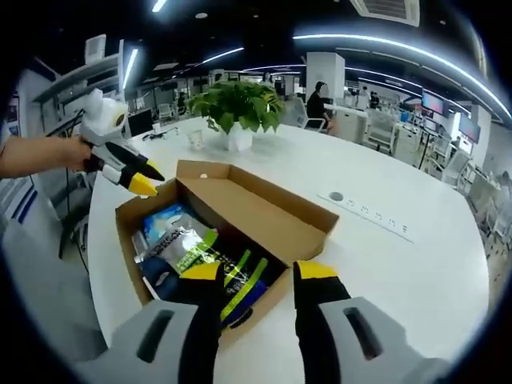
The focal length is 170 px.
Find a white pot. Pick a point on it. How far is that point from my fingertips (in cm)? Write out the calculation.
Where the fingertips would meet: at (270, 258), depth ≈ 12.8 cm
White pot: at (238, 140), depth ≈ 66.6 cm
Ahead = object depth - fingertip depth = 66.6 - 12.8 = 53.8 cm
Right of the fingertips ≈ -8.3 cm
Down from the fingertips ≈ -25.5 cm
Total distance = √(ahead² + right² + down²) = √(53.8² + (-8.3)² + (-25.5)²) = 60.1 cm
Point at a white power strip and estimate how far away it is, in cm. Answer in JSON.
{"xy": [386, 222], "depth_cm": 31.7}
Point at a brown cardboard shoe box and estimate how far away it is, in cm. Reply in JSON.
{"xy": [226, 195], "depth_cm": 33.0}
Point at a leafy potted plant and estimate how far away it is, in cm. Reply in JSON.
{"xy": [237, 107], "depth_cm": 54.9}
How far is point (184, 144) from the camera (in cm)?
82.0
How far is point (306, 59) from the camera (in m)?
4.190
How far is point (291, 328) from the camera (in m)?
0.167
